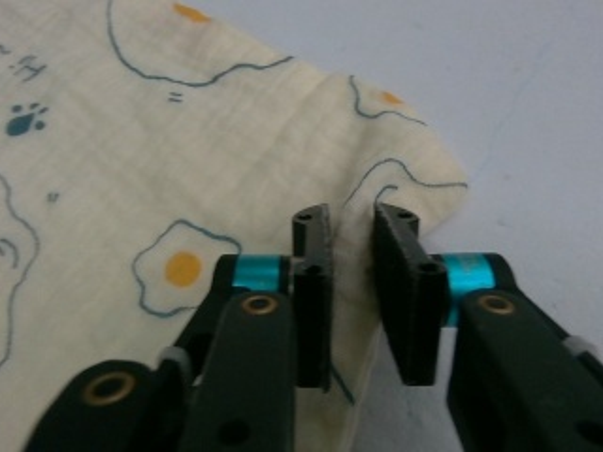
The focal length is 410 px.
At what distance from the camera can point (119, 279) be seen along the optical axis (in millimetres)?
112

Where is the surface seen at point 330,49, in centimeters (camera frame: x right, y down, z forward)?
(1.1, -6.4, 14.7)

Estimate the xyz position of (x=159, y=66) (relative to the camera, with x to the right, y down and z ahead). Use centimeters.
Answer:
(-5.1, -5.7, 14.7)

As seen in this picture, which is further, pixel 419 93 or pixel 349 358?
pixel 419 93

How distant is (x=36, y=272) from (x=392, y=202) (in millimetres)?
99

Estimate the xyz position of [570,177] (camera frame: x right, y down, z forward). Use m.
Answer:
(0.080, -0.014, 0.120)

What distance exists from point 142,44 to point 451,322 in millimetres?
145

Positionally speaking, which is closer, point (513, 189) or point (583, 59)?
point (513, 189)

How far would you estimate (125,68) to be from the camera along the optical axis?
147 mm

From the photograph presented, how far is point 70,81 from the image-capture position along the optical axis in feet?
0.48

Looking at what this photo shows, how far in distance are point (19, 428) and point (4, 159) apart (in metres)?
0.08

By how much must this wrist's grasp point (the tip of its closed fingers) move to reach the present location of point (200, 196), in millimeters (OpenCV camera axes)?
(-41, -15, 10)

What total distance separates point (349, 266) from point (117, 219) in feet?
0.23

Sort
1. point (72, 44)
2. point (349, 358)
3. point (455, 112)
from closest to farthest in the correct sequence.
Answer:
point (349, 358)
point (455, 112)
point (72, 44)

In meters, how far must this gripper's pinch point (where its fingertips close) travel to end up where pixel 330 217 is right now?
0.02

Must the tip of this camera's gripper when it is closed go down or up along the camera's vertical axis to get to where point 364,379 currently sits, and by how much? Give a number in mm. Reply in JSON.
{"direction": "down", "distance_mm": 30}

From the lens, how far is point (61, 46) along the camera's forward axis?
154 millimetres

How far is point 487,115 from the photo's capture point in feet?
0.43

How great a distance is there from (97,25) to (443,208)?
147 millimetres

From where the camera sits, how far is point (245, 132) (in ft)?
0.43

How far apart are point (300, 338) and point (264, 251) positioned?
31 millimetres

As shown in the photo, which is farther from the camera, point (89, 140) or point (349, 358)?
point (89, 140)

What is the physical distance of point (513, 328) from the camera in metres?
0.06

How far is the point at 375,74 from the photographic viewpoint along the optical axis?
141 mm

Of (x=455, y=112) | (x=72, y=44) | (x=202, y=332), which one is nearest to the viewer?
(x=202, y=332)

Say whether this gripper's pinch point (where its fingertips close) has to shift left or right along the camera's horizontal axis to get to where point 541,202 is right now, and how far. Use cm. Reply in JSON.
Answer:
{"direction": "right", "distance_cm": 5.9}

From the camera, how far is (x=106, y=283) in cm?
11.2
